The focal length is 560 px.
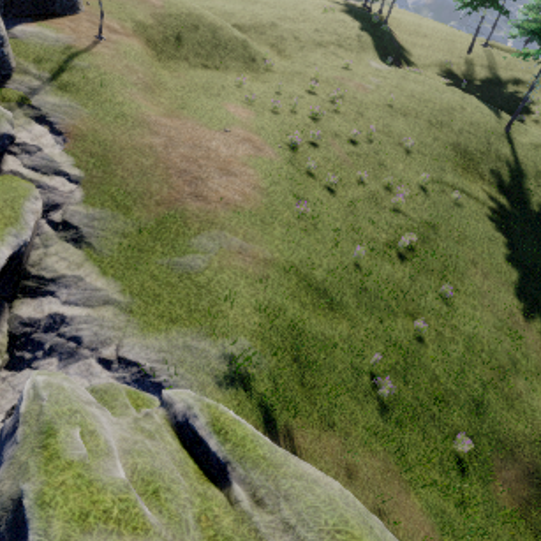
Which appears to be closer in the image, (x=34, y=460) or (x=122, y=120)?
(x=34, y=460)

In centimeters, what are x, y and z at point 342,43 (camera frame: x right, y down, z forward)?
(527, -1711, 4193)

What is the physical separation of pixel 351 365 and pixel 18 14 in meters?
26.9

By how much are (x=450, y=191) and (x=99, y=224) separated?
19.7m

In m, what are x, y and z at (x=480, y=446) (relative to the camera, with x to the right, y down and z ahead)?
(7.06, 5.97, 21.04)

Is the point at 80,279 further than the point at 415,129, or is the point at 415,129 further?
the point at 415,129

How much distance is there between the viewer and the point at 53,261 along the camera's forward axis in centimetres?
1872

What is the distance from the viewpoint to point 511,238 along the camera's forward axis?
1209 inches

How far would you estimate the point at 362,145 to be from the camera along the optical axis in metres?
31.0

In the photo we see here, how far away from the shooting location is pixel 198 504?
5.41m

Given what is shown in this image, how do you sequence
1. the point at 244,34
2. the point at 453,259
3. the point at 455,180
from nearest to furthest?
the point at 453,259 → the point at 455,180 → the point at 244,34

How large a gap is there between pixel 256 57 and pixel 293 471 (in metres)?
33.6

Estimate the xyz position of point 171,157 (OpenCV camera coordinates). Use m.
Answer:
(-4.22, -4.79, 23.16)

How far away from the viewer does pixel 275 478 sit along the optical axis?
5607mm

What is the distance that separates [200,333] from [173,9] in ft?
87.3

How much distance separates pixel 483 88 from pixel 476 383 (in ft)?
105

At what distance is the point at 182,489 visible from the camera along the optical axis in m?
5.67

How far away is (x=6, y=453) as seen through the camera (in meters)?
6.16

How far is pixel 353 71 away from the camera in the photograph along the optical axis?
3842cm

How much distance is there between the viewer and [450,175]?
32615 millimetres

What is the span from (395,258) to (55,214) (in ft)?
47.5

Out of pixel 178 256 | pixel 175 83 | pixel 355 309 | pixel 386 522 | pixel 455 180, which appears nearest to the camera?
pixel 386 522

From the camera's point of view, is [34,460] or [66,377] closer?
[34,460]
